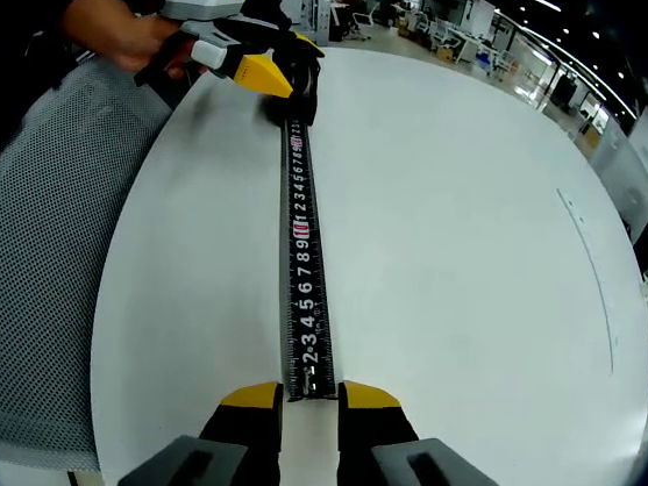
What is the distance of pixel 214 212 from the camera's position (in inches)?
6.96

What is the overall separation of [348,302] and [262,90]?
0.160 m

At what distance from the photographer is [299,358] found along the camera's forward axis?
0.116 meters

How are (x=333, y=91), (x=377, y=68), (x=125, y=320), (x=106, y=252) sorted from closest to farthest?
1. (x=125, y=320)
2. (x=106, y=252)
3. (x=333, y=91)
4. (x=377, y=68)

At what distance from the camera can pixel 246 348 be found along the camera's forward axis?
0.429 feet

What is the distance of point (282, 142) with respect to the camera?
0.219m

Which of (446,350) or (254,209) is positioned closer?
(446,350)

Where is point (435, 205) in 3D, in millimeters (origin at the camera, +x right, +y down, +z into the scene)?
(95, -33, 193)

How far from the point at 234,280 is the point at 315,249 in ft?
0.186

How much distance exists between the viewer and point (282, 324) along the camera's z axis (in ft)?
0.441

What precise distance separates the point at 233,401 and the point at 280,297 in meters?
0.076

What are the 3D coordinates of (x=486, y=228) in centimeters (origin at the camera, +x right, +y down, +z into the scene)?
(14.7, -1.6, 18.7)

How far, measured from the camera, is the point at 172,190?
18.8 cm

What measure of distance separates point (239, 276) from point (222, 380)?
2.68 inches

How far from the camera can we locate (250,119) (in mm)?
239

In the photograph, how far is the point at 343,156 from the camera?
0.213 meters

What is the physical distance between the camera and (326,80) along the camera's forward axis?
29.8cm

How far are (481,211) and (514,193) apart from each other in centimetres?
8.1

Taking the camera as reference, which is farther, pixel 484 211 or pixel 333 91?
pixel 333 91

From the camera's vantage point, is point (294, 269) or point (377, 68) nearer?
point (294, 269)

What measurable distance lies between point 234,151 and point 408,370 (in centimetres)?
22.9

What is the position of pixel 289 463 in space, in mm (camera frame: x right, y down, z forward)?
(-18, 125, 97)

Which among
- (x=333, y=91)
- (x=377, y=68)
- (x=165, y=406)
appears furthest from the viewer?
(x=377, y=68)
